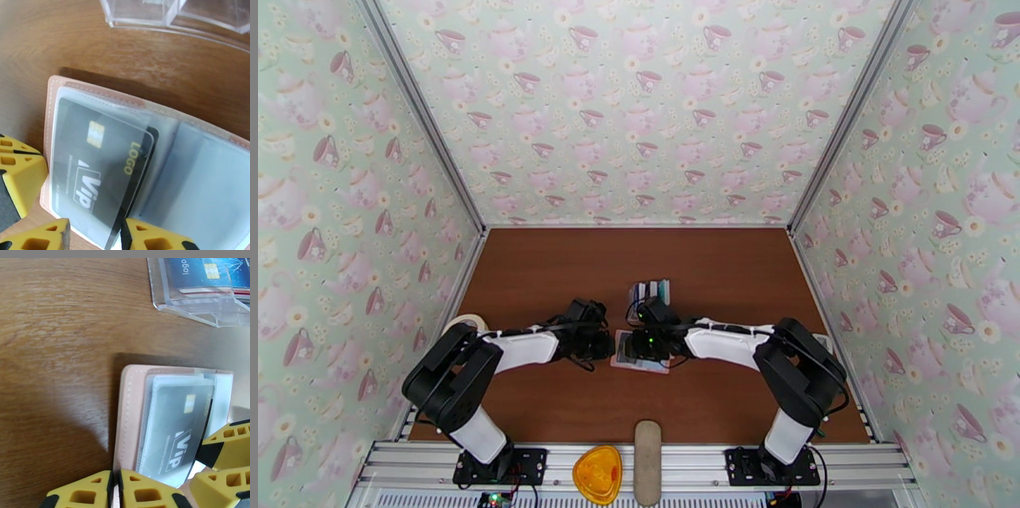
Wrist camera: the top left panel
Centering the claw on the black credit card at 105,168 means moving it zero inches left and one inch up.
The range from the camera to the black credit card at 105,168 is four inches.
